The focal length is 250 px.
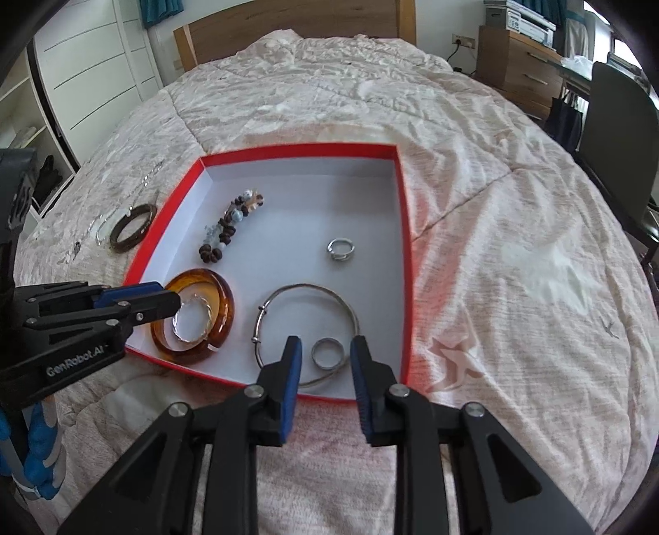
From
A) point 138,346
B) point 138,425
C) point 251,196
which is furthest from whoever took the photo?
point 251,196

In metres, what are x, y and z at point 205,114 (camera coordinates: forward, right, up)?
(0.442, -0.276, 0.373)

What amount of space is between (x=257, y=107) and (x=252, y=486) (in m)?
0.533

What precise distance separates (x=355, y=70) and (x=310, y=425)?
851 mm

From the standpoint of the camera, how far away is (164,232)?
0.194 metres

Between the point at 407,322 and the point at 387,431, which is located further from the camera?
the point at 407,322

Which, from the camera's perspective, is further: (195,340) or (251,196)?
(251,196)

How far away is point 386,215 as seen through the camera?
0.661 ft

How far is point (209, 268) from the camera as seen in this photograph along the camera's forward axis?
0.635 feet

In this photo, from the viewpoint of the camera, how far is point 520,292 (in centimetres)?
14.3

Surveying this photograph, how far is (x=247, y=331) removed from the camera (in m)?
0.163

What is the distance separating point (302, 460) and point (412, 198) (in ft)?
0.717

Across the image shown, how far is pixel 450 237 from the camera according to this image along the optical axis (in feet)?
0.592

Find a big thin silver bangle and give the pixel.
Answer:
[307,288]

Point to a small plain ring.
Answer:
(327, 354)

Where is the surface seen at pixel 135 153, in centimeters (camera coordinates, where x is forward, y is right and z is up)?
(39.2, -42.3, 27.5)

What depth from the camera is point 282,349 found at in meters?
0.155

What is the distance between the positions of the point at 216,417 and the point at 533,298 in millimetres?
203

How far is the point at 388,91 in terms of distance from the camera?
41.6cm
